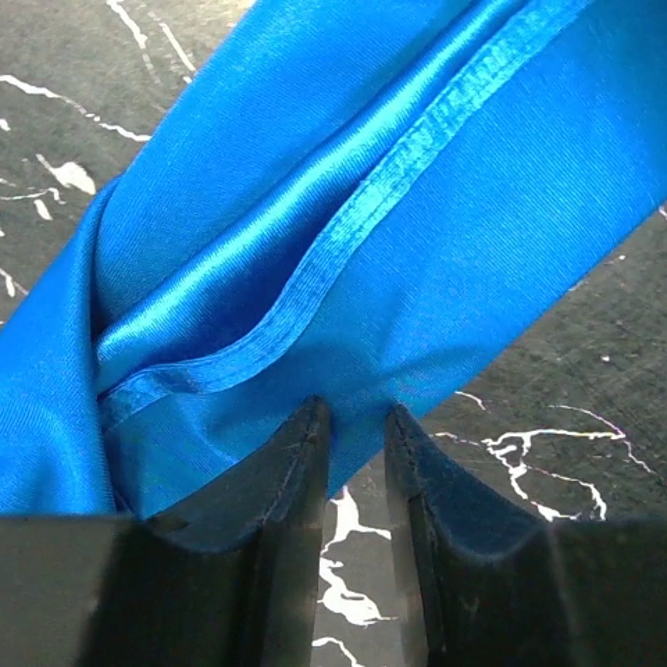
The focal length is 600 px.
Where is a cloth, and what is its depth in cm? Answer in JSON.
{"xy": [409, 156], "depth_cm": 12.5}
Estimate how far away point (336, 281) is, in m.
0.13
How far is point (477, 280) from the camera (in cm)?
13.8
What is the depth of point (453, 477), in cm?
9.5
